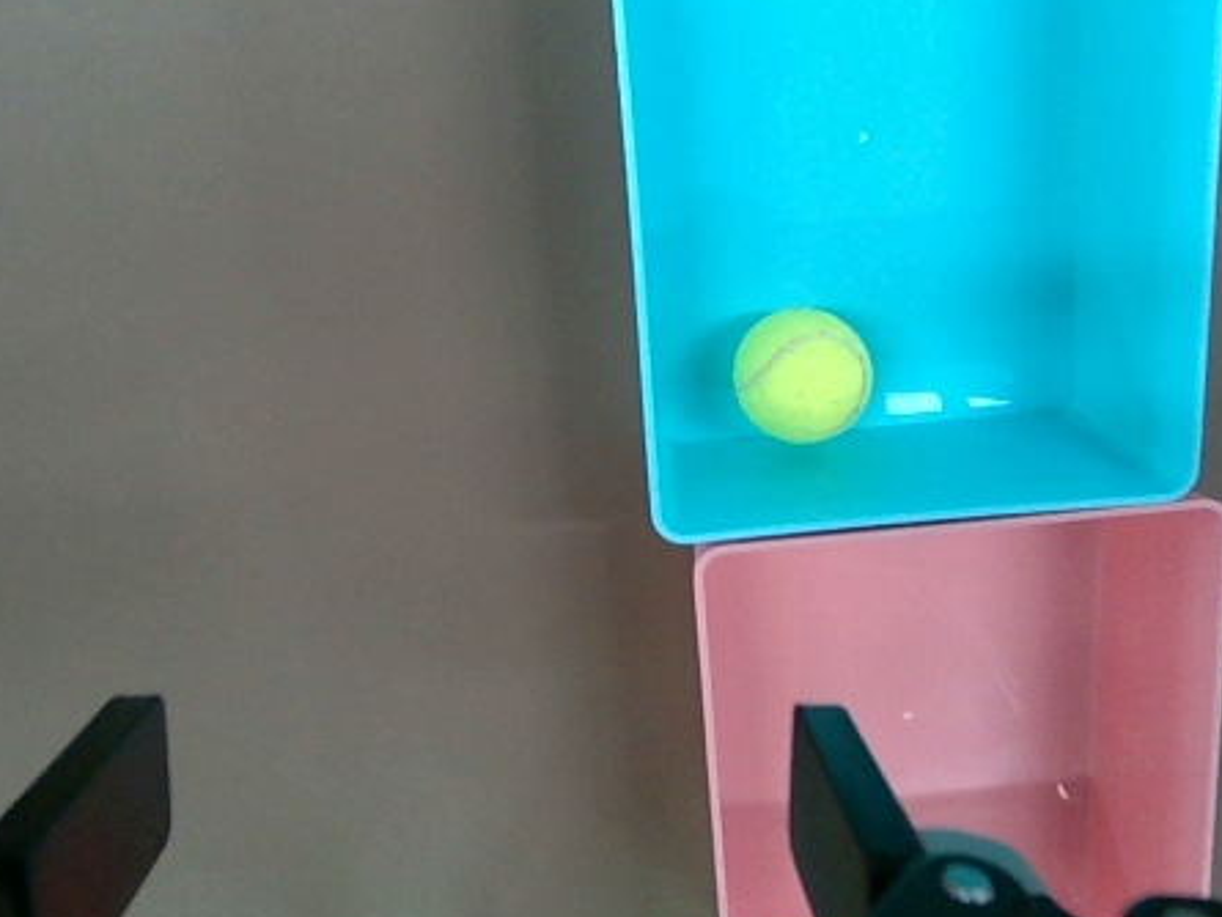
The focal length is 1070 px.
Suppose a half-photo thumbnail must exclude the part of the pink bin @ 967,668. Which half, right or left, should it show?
left
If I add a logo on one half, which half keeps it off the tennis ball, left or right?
left
